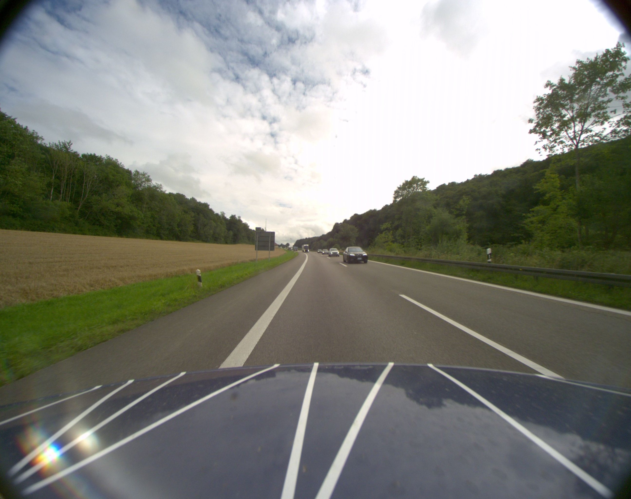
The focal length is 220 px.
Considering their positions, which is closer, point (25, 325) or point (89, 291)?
point (25, 325)

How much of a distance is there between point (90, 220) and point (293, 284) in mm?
83400

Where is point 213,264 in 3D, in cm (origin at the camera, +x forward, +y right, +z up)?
(2310, -1079, -131)

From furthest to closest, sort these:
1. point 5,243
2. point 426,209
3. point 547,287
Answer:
point 426,209 → point 5,243 → point 547,287

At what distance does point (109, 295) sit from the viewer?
9.31 m

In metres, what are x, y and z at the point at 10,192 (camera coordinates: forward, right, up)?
(46.25, -63.99, 12.34)

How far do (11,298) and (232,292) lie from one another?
656cm

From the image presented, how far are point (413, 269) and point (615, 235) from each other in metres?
16.2

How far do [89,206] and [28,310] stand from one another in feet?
260

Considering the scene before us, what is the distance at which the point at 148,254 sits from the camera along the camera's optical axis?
988 inches

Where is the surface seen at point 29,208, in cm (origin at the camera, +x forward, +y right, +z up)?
(4791, -6212, 947)

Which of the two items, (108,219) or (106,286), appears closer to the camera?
(106,286)

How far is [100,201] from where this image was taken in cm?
6268

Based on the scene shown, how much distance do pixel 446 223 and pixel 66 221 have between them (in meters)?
86.3

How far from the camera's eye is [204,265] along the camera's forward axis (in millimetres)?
20794

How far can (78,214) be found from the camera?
193 feet

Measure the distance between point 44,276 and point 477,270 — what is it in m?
20.1

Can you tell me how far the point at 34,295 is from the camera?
24.9 ft

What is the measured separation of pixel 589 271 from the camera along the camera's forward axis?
7.42 meters

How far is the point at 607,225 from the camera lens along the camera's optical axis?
54.1 feet

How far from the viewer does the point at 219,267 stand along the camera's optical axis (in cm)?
2284

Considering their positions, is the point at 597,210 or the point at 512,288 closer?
the point at 512,288

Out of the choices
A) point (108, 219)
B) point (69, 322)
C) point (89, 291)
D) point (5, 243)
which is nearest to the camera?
point (69, 322)
